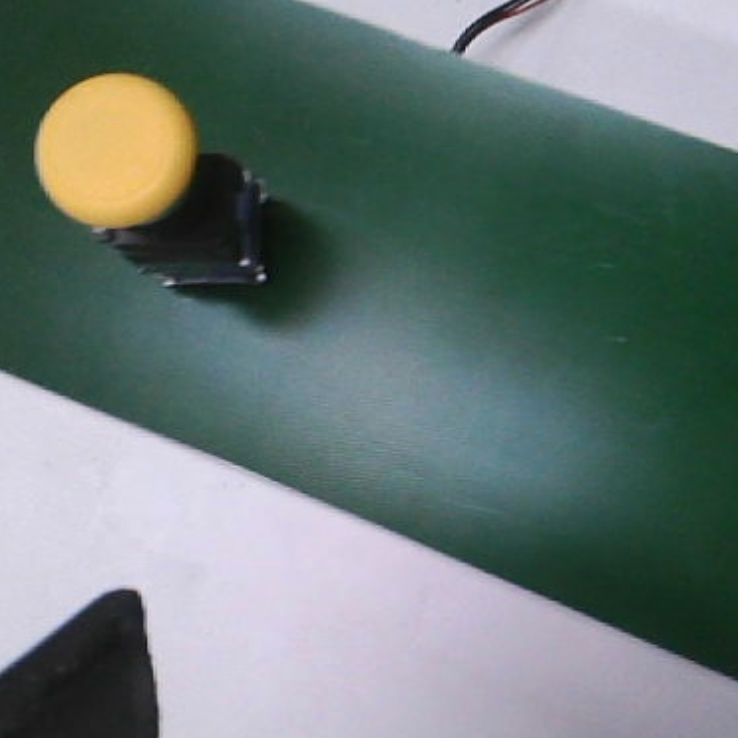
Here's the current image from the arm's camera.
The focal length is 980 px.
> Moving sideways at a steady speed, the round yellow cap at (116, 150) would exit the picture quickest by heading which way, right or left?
Left.
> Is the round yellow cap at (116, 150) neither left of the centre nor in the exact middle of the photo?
No.
